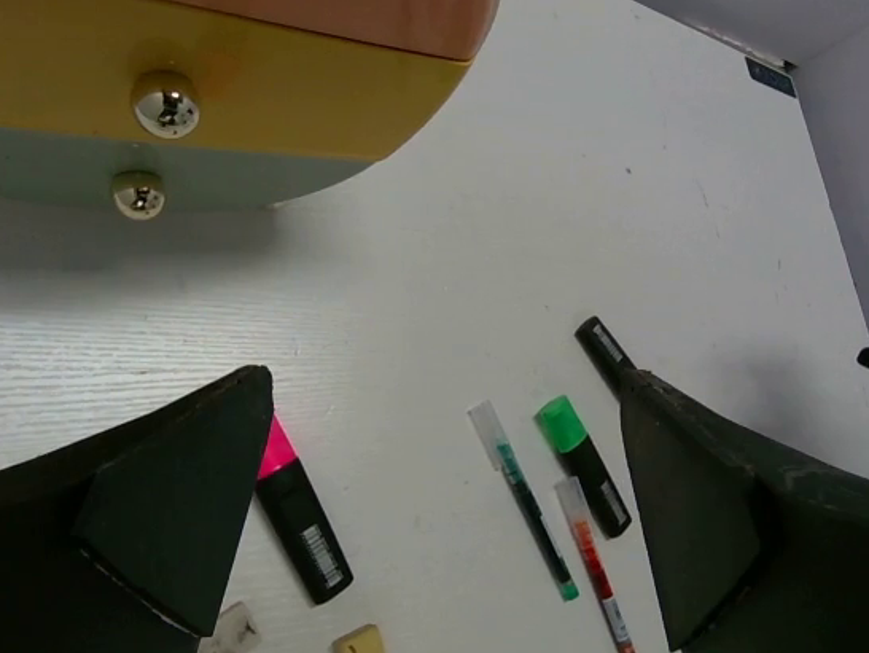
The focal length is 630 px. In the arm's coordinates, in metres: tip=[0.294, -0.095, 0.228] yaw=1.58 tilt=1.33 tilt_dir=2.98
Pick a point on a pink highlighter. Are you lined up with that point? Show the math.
Pink highlighter: pixel (288, 497)
Where the gripper would land if it went straight down: (216, 477)
Offset right in the image: about 0.033 m
Offset up in the image: about -0.009 m
Image right, in the arm's axes = (cos(yaw), sin(yaw)) = (cos(1.58), sin(1.58)) = (-0.009, 1.000)
Image up, in the arm's axes = (-sin(yaw), cos(yaw)) = (-1.000, -0.009)
Move = offset right * image right + offset up * image up = 0.033 * (-0.009, 1.000) + (-0.009) * (-1.000, -0.009) = (0.009, 0.033) m
Target = tip + move = (0.294, -0.095) + (0.009, 0.033) = (0.303, -0.062) m
Distance to move = sqrt(0.009^2 + 0.033^2) = 0.034 m
Lined up (within 0.02 m)? 0.034 >= 0.02, so no
